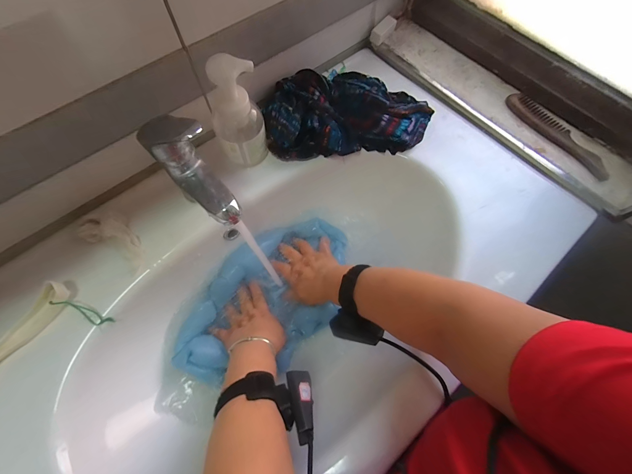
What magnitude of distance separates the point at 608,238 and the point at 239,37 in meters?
0.60

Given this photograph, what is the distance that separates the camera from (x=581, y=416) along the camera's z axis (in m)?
0.15

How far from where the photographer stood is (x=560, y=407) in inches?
6.20

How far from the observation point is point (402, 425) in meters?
0.31

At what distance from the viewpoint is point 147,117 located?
1.153ft

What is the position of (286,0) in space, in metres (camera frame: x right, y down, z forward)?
(-0.039, -0.308, 0.358)

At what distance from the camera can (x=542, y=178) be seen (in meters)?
0.42

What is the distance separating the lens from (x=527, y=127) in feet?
1.43

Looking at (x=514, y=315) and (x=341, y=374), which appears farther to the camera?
(x=341, y=374)

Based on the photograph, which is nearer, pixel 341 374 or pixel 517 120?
pixel 341 374

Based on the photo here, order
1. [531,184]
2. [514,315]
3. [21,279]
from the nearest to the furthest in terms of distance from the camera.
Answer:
[514,315]
[21,279]
[531,184]

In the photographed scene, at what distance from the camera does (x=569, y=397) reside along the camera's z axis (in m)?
0.15

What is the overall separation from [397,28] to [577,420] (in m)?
0.62

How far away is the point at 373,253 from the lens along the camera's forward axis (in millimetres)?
504

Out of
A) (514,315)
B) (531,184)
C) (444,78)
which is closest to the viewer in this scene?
(514,315)

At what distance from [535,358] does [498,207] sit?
31.3 centimetres

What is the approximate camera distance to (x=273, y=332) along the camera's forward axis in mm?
402

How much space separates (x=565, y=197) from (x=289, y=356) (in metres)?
0.47

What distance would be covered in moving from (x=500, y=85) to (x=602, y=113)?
0.487 ft

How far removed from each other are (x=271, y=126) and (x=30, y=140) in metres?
0.27

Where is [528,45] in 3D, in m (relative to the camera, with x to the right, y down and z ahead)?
(0.330, -0.298, 0.426)

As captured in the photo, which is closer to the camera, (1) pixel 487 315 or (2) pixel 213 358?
(1) pixel 487 315

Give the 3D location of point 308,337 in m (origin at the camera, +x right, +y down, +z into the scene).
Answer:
(-0.012, 0.159, 0.436)
